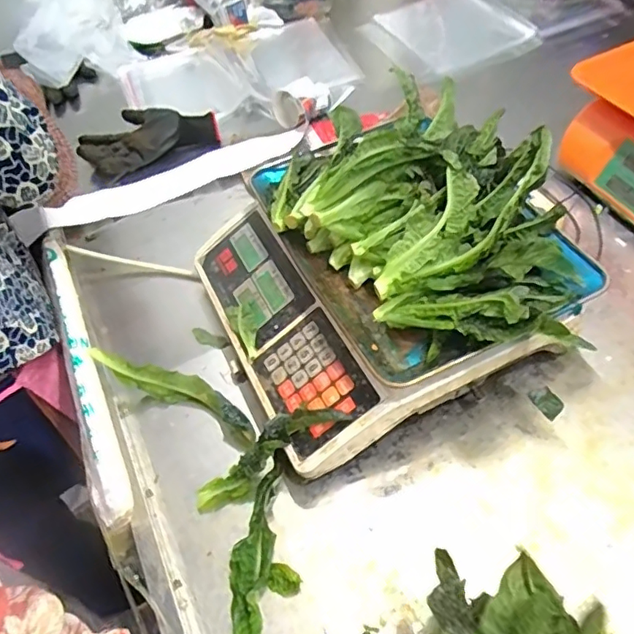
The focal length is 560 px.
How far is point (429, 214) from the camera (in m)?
0.460
